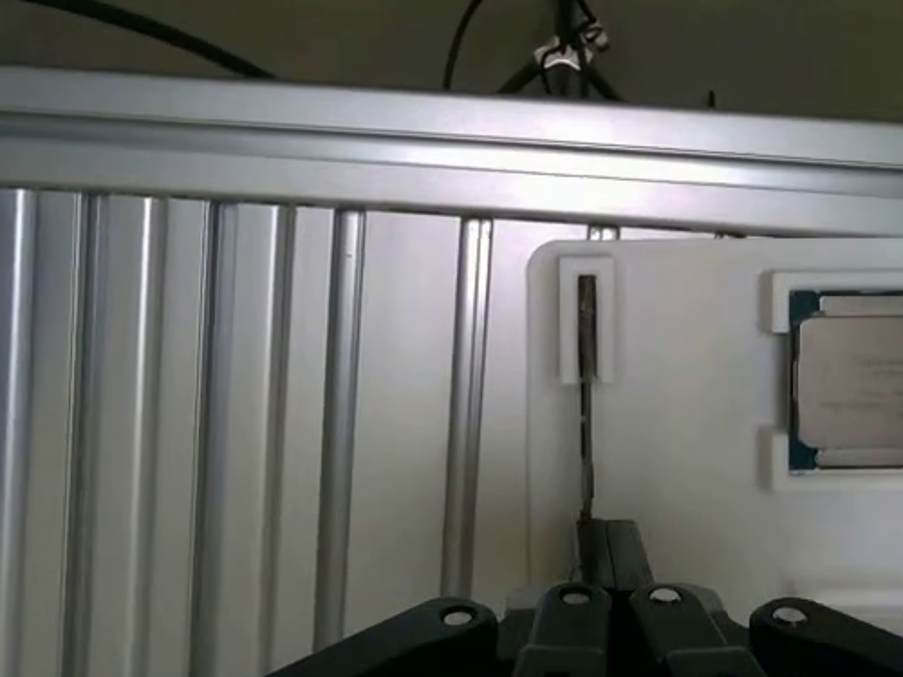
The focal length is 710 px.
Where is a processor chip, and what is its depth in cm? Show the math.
Position in the image: (865, 347)
Edge pixels: (866, 293), (866, 466)
Apparent size = 466 - 293 = 173 px
Real size ≈ 5.0 cm
Distance from the camera = focal length * real size / apparent size = 710 * 5.0 / 173 = 20.5 cm
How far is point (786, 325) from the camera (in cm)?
20.5
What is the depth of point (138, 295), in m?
0.22
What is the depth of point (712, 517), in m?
0.22
